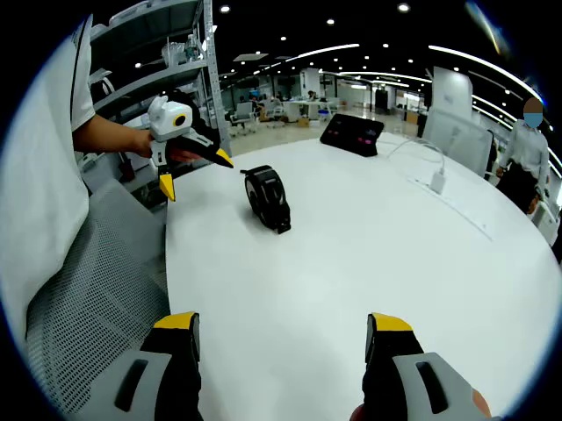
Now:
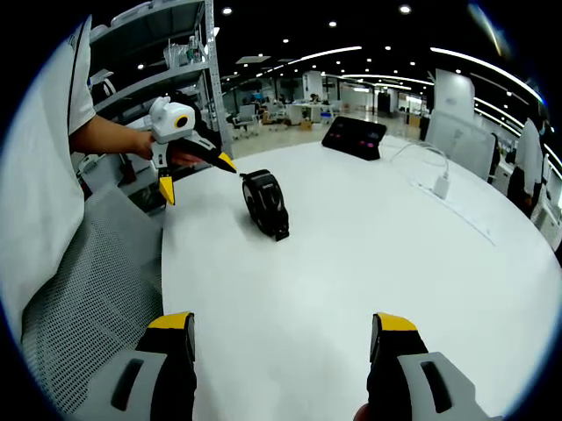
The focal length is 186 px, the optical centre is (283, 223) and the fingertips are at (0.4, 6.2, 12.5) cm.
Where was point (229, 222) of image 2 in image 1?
[231, 217]
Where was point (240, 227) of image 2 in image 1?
[242, 222]
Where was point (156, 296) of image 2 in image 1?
[160, 293]
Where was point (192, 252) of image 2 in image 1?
[194, 248]
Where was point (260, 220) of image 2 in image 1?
[263, 214]
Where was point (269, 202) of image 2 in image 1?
[271, 196]
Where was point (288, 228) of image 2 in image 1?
[289, 222]
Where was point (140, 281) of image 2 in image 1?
[144, 278]
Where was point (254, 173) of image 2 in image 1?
[256, 169]
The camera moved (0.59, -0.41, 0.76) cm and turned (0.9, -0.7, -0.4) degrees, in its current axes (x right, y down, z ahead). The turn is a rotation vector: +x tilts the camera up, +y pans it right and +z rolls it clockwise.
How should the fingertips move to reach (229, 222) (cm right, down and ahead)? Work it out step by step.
Match in image 1: (231, 217)
Lens distortion: small
Corrected for the turn = (231, 217) rotated by (-0.9, 0.7, 0.4) degrees = (233, 220)
Shift in x = 233 − 229 = 4 px, too small to triangulate
Estimated depth ≈ 33.0 cm
Right of the camera = (x − centre x) × depth ÷ focal length = (229 − 283) × 33.0 ÷ 186 = -9.6 cm
Down from the camera = (y − centre y) × depth ÷ focal length = (222 − 223) × 33.0 ÷ 186 = -0.2 cm
From the fingertips = (right, down, depth) − fingertips = (-9.6, -0.2, 33.0) − (0.4, 6.2, 12.5) = (-10.0, -6.4, 20.5) cm
Between the fingers? no
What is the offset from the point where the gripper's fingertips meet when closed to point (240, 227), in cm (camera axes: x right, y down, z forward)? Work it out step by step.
Match in image 1: (242, 222)
Lens distortion: small
Corrected for the turn = (242, 222) rotated by (-0.9, 0.7, 0.4) degrees = (244, 225)
Shift in x = 244 − 240 = 4 px, too small to triangulate
Estimated depth ≈ 31.4 cm
Right of the camera ≈ -7.4 cm
Down from the camera ≈ 0.8 cm
From the fingertips = (right, down, depth) − fingertips = (-7.4, 0.8, 31.4) − (0.4, 6.2, 12.5) = (-7.8, -5.4, 18.9) cm
Between the fingers? no
